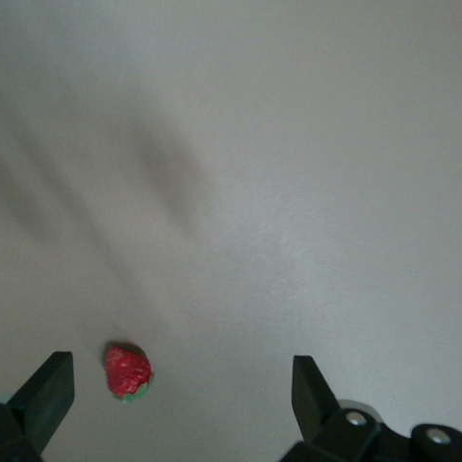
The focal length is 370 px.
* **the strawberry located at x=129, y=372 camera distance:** 25 centimeters
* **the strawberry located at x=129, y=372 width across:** 3 centimeters
